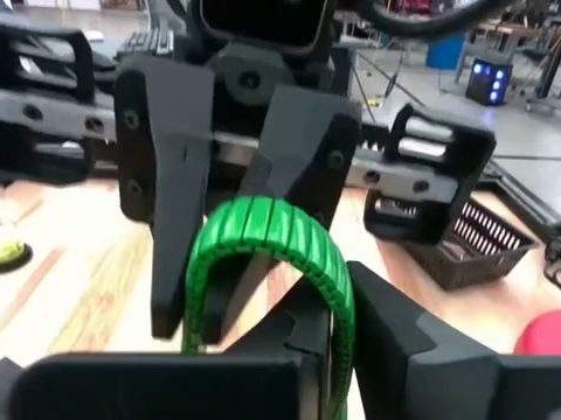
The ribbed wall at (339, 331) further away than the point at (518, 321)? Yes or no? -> No.
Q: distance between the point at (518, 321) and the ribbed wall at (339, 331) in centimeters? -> 36.1 centimetres.
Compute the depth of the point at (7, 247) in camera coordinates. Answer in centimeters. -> 39.9 centimetres.
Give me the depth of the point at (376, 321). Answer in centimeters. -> 7.2 centimetres.
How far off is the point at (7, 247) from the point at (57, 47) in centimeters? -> 34.3 centimetres.
